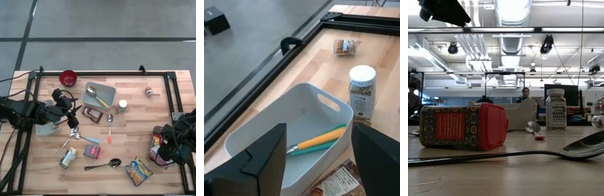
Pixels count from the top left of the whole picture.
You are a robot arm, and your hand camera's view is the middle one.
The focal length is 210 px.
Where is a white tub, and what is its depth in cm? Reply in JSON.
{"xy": [299, 128], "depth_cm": 43.5}
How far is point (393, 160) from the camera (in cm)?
6.7
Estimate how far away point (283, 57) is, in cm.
61.7
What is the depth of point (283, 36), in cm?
253.2
